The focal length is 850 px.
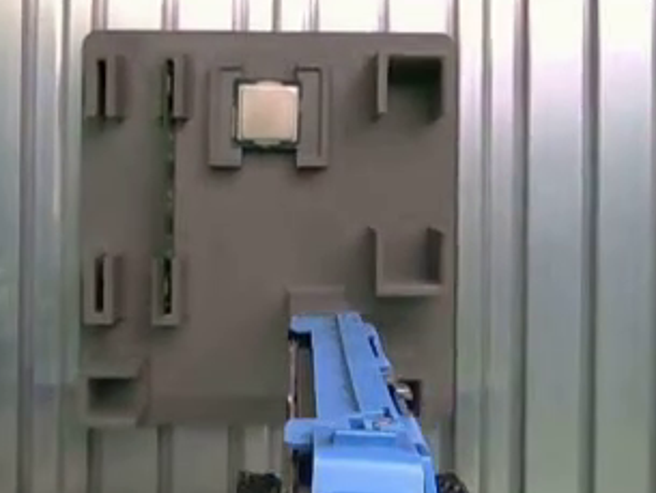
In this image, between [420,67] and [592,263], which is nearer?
[420,67]

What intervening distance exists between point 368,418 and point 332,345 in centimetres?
6.2

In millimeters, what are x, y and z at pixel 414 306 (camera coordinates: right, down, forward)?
(47, 32, 478)

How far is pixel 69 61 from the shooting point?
0.463 metres

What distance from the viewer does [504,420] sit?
1.626 feet

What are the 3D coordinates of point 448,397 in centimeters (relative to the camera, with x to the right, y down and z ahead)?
(6.7, 8.2, 48.8)

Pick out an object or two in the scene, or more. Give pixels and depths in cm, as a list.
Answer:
- disk (355, 453): 13.6 cm
- small square silver chip (269, 113): 45.1 cm
- fixture plate (261, 250): 47.0 cm

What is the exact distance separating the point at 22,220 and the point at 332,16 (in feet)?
0.682

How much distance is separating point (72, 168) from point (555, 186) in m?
0.272

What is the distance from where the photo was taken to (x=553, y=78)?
0.477 metres

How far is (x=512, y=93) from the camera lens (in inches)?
18.81

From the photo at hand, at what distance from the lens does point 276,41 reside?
45.9cm

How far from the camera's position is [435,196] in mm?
474

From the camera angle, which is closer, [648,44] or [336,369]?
[336,369]

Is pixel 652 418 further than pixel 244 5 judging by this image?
Yes

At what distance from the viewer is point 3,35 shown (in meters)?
0.461

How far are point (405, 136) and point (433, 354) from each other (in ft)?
0.398

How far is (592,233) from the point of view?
19.18 inches
